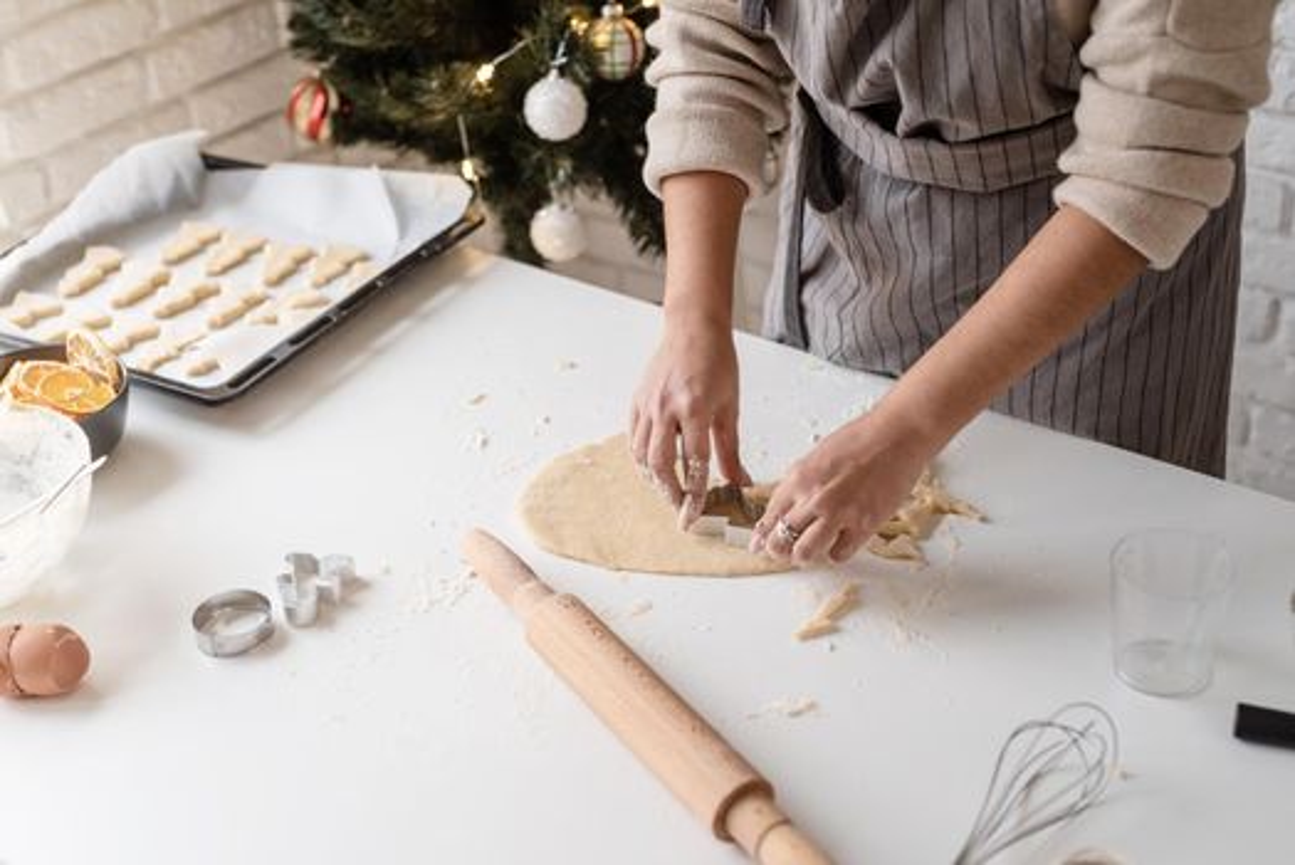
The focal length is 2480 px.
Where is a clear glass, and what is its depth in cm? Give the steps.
Position in the image: (1167, 609)
Edge pixels: (1160, 695), (1175, 530)
Size in pixels = √((1175 − 1160)² + (695 − 530)²) = 166 px
Physical size ≈ 10.5 cm
Depth = focal length × physical size / size in pixels = 2480 × 10.5 / 166 = 156.9 cm
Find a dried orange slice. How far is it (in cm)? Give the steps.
Position in the image: (75, 391)
Edge pixels: (38, 386), (114, 396)
Size in pixels = √((114 − 38)² + (396 − 386)²) = 77 px
Physical size ≈ 5.7 cm
Depth = focal length × physical size / size in pixels = 2480 × 5.7 / 77 = 183.6 cm
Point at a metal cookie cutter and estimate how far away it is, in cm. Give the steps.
Position in the image: (730, 515)
Edge pixels: (690, 530), (764, 500)
Size in pixels = √((764 − 690)² + (530 − 500)²) = 80 px
Physical size ≈ 5.4 cm
Depth = focal length × physical size / size in pixels = 2480 × 5.4 / 80 = 167.4 cm
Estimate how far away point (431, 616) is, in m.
1.65
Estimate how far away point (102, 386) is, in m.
1.84
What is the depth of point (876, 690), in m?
1.56
